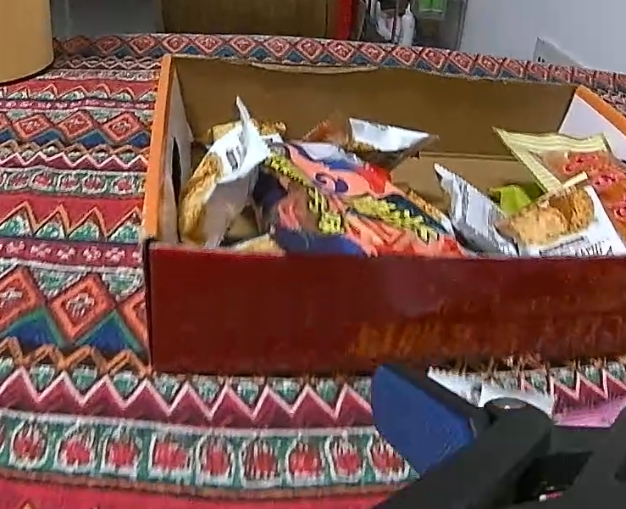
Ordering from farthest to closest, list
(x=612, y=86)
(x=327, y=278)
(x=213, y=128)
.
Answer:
(x=612, y=86)
(x=213, y=128)
(x=327, y=278)

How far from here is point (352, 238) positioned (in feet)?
0.785

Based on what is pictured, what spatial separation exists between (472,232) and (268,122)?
18.3cm

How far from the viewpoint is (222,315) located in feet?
0.828

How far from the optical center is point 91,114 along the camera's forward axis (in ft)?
1.562

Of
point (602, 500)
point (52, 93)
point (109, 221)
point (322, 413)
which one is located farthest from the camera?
point (52, 93)

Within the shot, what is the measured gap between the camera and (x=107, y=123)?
0.470 metres

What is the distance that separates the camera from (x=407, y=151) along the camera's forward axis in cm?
38.7

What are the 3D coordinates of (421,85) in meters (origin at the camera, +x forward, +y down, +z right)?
(0.452, -0.122, 0.083)

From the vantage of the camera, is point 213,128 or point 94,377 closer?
point 94,377

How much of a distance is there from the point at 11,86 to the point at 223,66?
23.6cm

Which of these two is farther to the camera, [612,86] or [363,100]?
[612,86]

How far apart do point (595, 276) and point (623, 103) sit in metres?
0.533

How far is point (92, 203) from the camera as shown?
0.375 m

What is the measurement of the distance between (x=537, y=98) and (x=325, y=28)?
2.766 feet

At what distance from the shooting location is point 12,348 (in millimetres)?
265

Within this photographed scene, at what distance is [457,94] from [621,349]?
0.757 ft

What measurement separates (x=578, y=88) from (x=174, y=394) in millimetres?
395

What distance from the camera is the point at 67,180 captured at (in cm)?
39.5

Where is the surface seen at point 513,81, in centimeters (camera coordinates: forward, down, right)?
(46.1, -12.8, 16.0)

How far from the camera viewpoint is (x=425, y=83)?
452mm

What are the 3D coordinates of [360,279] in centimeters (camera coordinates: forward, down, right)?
(24.9, 1.0, 1.9)
